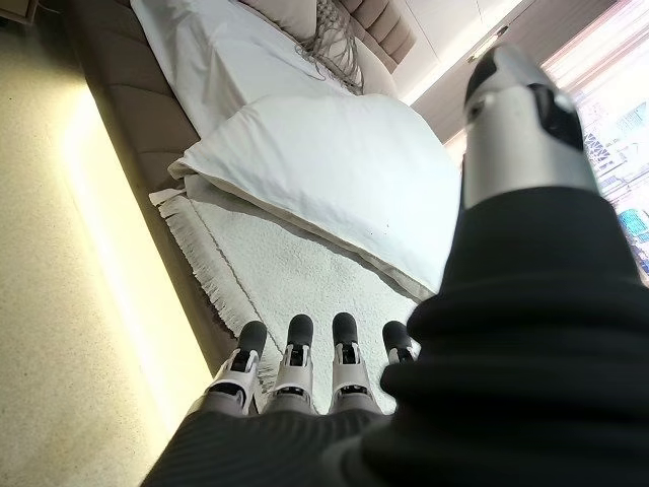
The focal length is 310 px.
Checking the surface at x=38, y=159 against the surface at x=63, y=471, the one with less depth is the surface at x=63, y=471.
Weighing the surface at x=86, y=48 against the surface at x=238, y=278 for camera distance, the nearer is the surface at x=238, y=278.
The straight-line distance between the surface at x=295, y=299 and the surface at x=191, y=31 is 74.9 cm.
In the depth comparison of the surface at x=191, y=31 and the surface at x=208, y=376, the closer one is the surface at x=208, y=376.
From the surface at x=38, y=159 to the surface at x=238, y=278 it is 57.8 cm.
The 3D distance between the surface at x=208, y=376 and the surface at x=86, y=48 comes to 82.3 cm.
The distance between the lens and the surface at x=295, y=299 is 57.5 cm.
